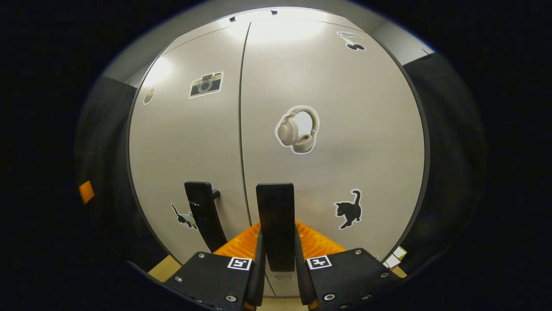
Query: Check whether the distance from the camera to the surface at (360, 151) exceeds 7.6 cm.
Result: Yep
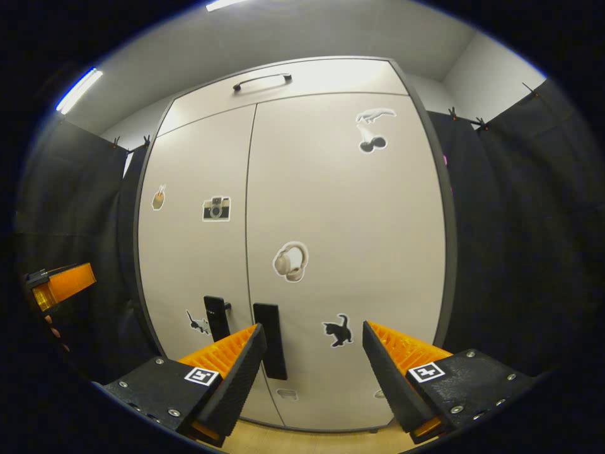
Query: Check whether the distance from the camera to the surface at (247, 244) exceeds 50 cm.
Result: Nope
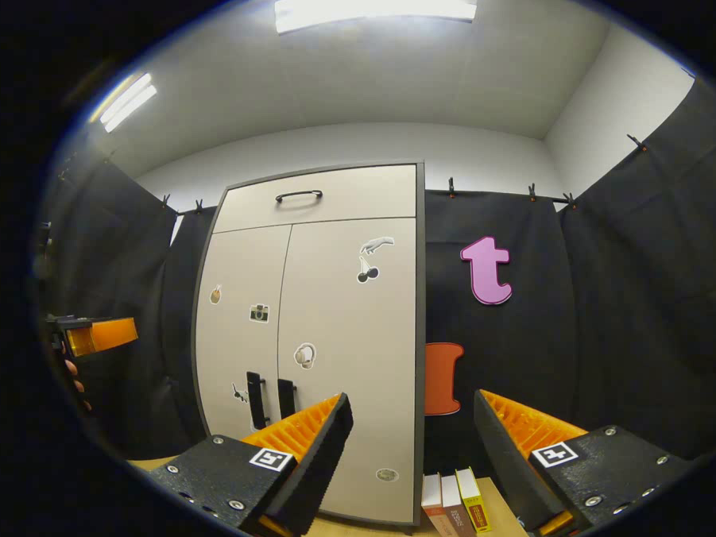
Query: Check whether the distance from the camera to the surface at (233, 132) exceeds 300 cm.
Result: Nope
